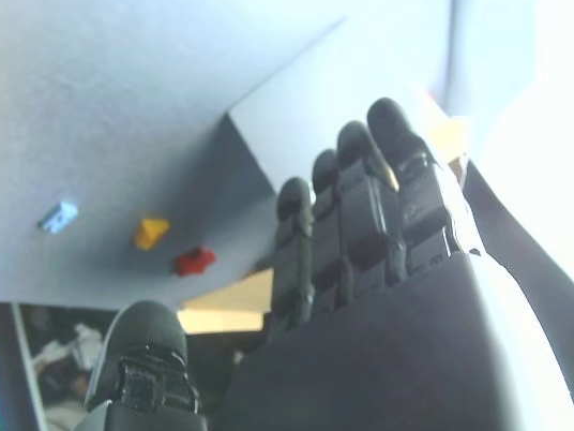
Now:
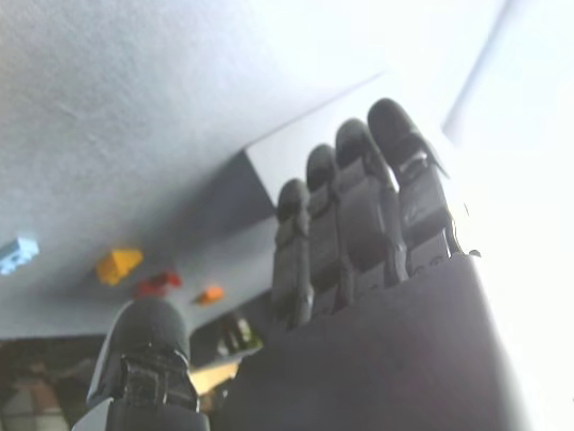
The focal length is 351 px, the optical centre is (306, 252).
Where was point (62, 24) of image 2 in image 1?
[43, 10]
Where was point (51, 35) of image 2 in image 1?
[38, 20]
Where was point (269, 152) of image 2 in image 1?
[247, 109]
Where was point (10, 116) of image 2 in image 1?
[26, 90]
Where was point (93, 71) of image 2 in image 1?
[76, 46]
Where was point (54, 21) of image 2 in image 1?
[37, 9]
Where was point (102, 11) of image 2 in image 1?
out of view
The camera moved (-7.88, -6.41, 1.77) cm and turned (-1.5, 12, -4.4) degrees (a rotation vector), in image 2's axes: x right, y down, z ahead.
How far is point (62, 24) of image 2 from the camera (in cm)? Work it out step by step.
In image 1: (43, 10)
Lens distortion: too large to triangulate
Depth ≈ 14.4 cm
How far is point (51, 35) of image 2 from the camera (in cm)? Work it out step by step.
In image 1: (38, 20)
Lens distortion: too large to triangulate
Depth ≈ 14.6 cm
